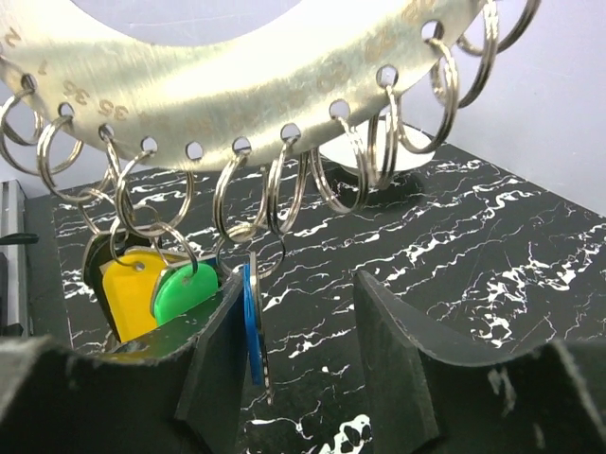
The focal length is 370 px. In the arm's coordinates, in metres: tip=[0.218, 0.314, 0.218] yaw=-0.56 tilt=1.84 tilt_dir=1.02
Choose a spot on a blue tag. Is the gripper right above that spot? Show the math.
Blue tag: pixel (249, 300)
Going straight down, the gripper lands: below the image
Error right in the image: about -0.017 m
Error up in the image: about -0.026 m (measured parallel to the ground, though from here the point appears above the landing spot)
Image right, in the arm's axes = (cos(yaw), sin(yaw)) = (cos(-0.56), sin(-0.56)) = (0.847, -0.531)
Image up, in the arm's axes = (-sin(yaw), cos(yaw)) = (0.531, 0.847)
Move = error right * image right + error up * image up = -0.017 * (0.847, -0.531) + (-0.026) * (0.531, 0.847) = (-0.028, -0.013) m
Target = tip + move = (0.218, 0.314) + (-0.028, -0.013) = (0.190, 0.301) m
Length of the move = sqrt((-0.028)^2 + (-0.013)^2) = 0.031 m
Lined up (within 0.02 m)? 0.031 >= 0.02, so no
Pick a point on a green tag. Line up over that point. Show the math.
Green tag: pixel (184, 290)
Going straight down, the gripper lands: below the image
Error right in the image: about -0.036 m
Error up in the image: about -0.032 m (measured parallel to the ground, though from here the point appears above the landing spot)
Image right, in the arm's axes = (cos(yaw), sin(yaw)) = (cos(-0.56), sin(-0.56)) = (0.847, -0.531)
Image up, in the arm's axes = (-sin(yaw), cos(yaw)) = (0.531, 0.847)
Move = error right * image right + error up * image up = -0.036 * (0.847, -0.531) + (-0.032) * (0.531, 0.847) = (-0.047, -0.008) m
Target = tip + move = (0.218, 0.314) + (-0.047, -0.008) = (0.171, 0.306) m
Length of the move = sqrt((-0.047)^2 + (-0.008)^2) = 0.048 m
Lined up before moving (within 0.02 m)? 0.048 >= 0.02, so no
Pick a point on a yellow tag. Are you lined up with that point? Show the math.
Yellow tag: pixel (127, 284)
Going straight down, the gripper lands: below the image
Error right in the image: about -0.053 m
Error up in the image: about -0.031 m (measured parallel to the ground, though from here the point appears above the landing spot)
Image right, in the arm's axes = (cos(yaw), sin(yaw)) = (cos(-0.56), sin(-0.56)) = (0.847, -0.531)
Image up, in the arm's axes = (-sin(yaw), cos(yaw)) = (0.531, 0.847)
Move = error right * image right + error up * image up = -0.053 * (0.847, -0.531) + (-0.031) * (0.531, 0.847) = (-0.061, 0.002) m
Target = tip + move = (0.218, 0.314) + (-0.061, 0.002) = (0.157, 0.316) m
Length of the move = sqrt((-0.061)^2 + 0.002^2) = 0.061 m
Lined up (within 0.02 m)? 0.061 >= 0.02, so no
